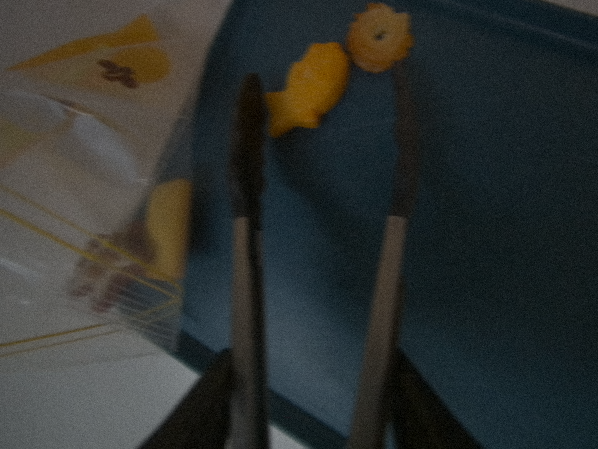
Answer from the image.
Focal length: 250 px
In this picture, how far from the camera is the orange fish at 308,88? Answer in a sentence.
From where the picture was taken, the orange fish at 308,88 is about 5.9 inches away.
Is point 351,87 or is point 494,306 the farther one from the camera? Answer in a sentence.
Of point 351,87 and point 494,306, the one farther from the camera is point 351,87.
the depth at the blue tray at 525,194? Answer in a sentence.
The picture puts the blue tray at 525,194 at a depth of 5.5 inches.
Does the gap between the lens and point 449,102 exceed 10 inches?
No.
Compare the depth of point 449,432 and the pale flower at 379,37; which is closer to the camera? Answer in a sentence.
Depth-wise, of point 449,432 and the pale flower at 379,37, the nearer is point 449,432.
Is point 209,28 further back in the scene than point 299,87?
Yes.
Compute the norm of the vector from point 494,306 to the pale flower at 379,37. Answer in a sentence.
The Euclidean distance from point 494,306 to the pale flower at 379,37 measures 6.5 inches.
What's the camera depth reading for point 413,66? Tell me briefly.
The depth at point 413,66 is 6.1 inches.
